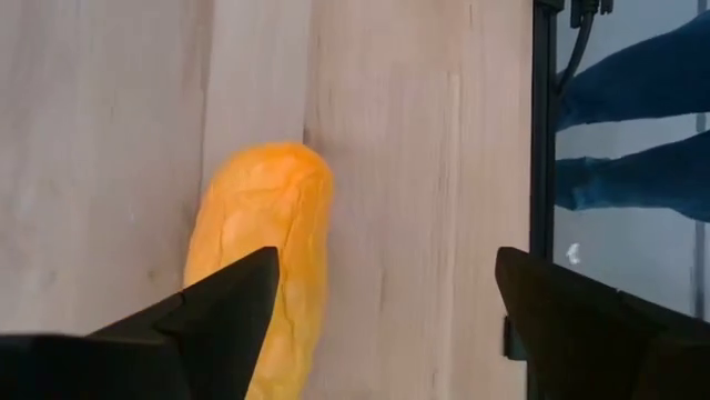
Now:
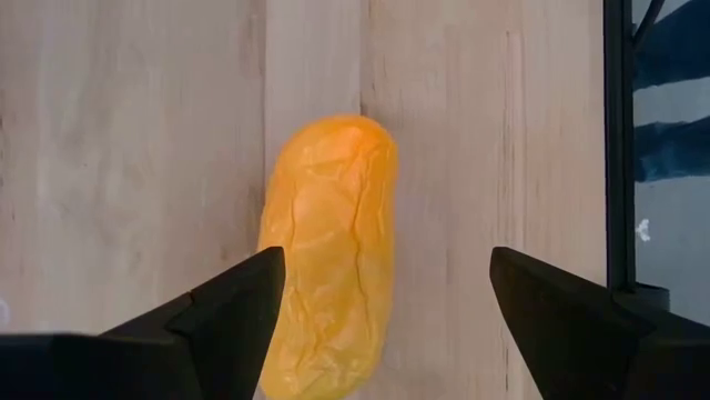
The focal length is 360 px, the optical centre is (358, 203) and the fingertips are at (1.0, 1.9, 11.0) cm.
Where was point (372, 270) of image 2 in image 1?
[299, 299]
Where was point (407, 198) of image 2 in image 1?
[344, 225]
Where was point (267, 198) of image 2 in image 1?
[198, 220]
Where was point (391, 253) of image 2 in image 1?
[320, 282]
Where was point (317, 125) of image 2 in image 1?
[254, 151]
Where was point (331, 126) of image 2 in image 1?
[266, 153]
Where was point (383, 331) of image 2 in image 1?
[309, 360]
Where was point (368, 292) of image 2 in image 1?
[295, 321]
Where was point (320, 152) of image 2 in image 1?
[253, 179]
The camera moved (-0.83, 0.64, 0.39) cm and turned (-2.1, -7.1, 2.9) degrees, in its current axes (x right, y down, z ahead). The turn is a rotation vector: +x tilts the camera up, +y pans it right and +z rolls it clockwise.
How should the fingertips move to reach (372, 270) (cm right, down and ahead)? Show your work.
Same point in image 1: (299, 299)
Lens distortion: small
Without the rotation = (299, 299) rotated by (2.1, 7.1, -2.9) degrees = (349, 286)
Parallax in x = 349 - 372 = -23 px
Pixels from centre = 349 - 358 = -9 px
Depth = (focal length · move right - pixels from centre · move ahead) / parallax = (360 · (-0.83) - (-9) · 0.39) / (-23) = (-298.8 - (-3.51)) / (-23) = -295.29 / (-23) = 12.8 cm
Right of the camera = (x - centre x) · depth / focal length = (372 - 358) · 12.8 / 360 = 0.5 cm
Down from the camera = (y - centre y) · depth / focal length = (270 - 203) · 12.8 / 360 = 2.4 cm
From the fingertips = (right, down, depth) - fingertips = (0.5, 2.4, 12.8) - (1.0, 1.9, 11.0) = (-0.5, 0.5, 1.8) cm
Between the fingers? no
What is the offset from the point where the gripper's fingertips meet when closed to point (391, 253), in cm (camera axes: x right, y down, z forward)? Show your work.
Same point in image 1: (320, 282)
Lens distortion: small
Without the rotation = (320, 282) rotated by (2.1, 7.1, -2.9) degrees = (369, 269)
Parallax in x = 369 - 391 = -22 px
Pixels from centre = 369 - 358 = 11 px
Depth = (focal length · move right - pixels from centre · move ahead) / parallax = (360 · (-0.83) - 11 · 0.39) / (-22) = (-298.8 - 4.29) / (-22) = -303.09 / (-22) = 13.8 cm
Right of the camera = (x - centre x) · depth / focal length = (391 - 358) · 13.8 / 360 = 1.3 cm
Down from the camera = (y - centre y) · depth / focal length = (253 - 203) · 13.8 / 360 = 1.9 cm
From the fingertips = (right, down, depth) - fingertips = (1.3, 1.9, 13.8) - (1.0, 1.9, 11.0) = (0.3, 0.0, 2.8) cm
Between the fingers? no
